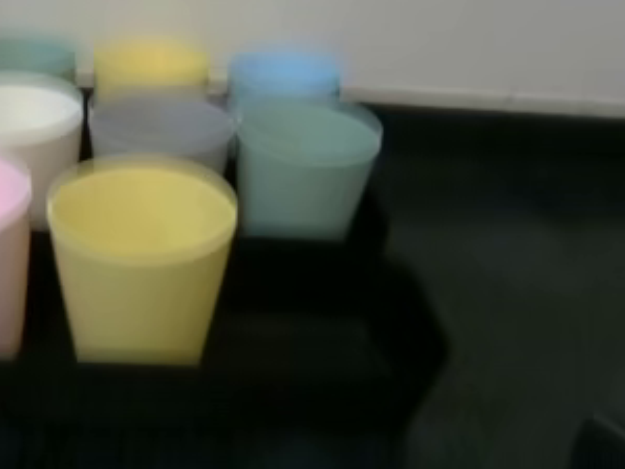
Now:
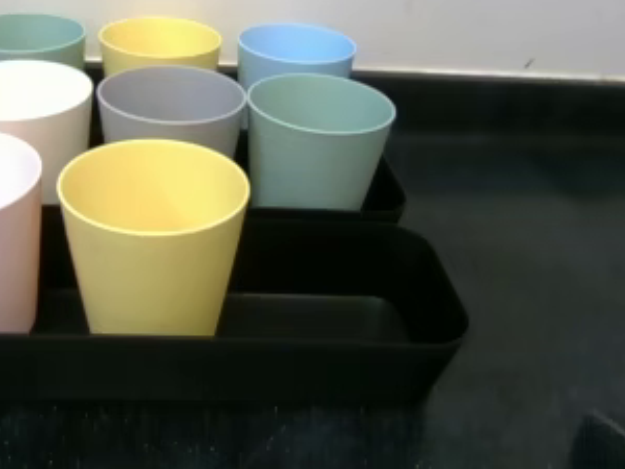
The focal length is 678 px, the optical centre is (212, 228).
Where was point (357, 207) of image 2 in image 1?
[341, 237]
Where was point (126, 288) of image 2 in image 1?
[112, 316]
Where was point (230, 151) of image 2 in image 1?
[218, 176]
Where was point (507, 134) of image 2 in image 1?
[491, 160]
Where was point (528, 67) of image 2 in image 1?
[512, 96]
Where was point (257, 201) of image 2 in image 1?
[244, 229]
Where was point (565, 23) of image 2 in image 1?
[549, 54]
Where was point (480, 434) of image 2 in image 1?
[460, 460]
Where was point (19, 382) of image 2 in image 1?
[5, 404]
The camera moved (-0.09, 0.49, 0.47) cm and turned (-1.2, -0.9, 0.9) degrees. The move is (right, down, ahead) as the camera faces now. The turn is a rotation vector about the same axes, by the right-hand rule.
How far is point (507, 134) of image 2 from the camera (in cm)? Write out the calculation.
Match in image 1: (491, 160)
Lens distortion: small
With the camera's turn undone = (491, 160) rotated by (1.2, 0.9, -0.9) degrees = (503, 141)
Disparity in y = 141 - 134 = 7 px, too small to triangulate
Estimated depth ≈ 52.1 cm
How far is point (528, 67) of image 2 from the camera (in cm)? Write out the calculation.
Match in image 1: (512, 96)
Lens distortion: small
With the camera's turn undone = (512, 96) rotated by (1.2, 0.9, -0.9) degrees = (524, 75)
Disparity in y = 75 - 67 = 8 px, too small to triangulate
Estimated depth ≈ 50.7 cm
